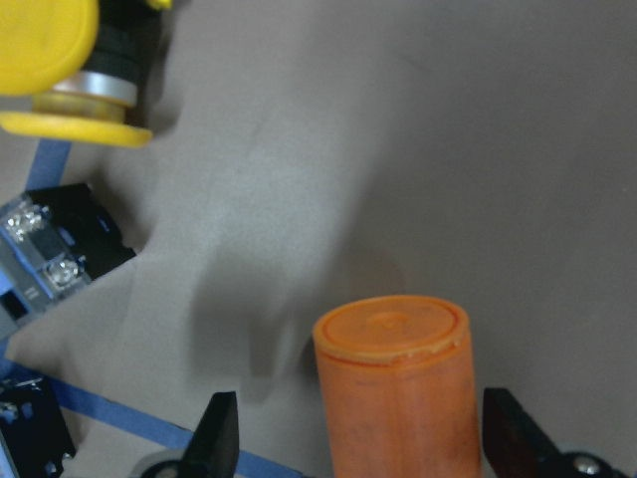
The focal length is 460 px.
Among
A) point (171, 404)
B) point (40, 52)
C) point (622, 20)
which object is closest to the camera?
point (40, 52)

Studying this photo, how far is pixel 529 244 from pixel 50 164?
16.4cm

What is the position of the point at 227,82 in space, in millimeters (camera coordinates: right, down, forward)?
(-30, -51, 149)

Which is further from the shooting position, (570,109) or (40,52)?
(570,109)

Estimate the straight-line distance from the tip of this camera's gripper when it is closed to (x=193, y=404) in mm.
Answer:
60

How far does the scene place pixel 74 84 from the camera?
4.51 inches

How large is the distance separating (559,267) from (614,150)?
42 millimetres

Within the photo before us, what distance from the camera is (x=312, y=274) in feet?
0.528

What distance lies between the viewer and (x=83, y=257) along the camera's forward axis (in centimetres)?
12.7

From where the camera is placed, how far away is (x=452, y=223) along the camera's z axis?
0.157 meters

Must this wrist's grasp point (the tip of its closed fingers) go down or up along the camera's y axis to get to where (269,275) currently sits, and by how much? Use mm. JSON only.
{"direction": "up", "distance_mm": 45}

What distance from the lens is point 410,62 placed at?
0.148m

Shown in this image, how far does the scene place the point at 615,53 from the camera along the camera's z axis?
0.147 meters

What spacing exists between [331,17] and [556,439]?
0.170 meters

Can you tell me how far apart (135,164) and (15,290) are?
0.175 ft

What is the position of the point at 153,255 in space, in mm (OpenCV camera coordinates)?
(-58, 5, 160)

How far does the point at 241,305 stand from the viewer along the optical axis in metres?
0.163

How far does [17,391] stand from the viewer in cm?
15.5

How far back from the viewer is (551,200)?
156 millimetres

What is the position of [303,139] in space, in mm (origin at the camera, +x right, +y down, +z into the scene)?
(-6, -33, 152)

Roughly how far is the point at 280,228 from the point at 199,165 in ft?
0.111

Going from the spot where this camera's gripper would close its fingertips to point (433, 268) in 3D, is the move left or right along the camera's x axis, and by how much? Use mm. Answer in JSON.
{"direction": "right", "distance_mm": 27}

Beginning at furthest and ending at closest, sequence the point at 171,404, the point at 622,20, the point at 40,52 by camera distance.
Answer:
1. the point at 171,404
2. the point at 622,20
3. the point at 40,52

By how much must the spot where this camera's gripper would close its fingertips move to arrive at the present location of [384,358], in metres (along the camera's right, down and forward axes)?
(0.004, -0.028, -0.043)

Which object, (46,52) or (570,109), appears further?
(570,109)

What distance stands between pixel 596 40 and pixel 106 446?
0.728 ft

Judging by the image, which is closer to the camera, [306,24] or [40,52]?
[40,52]
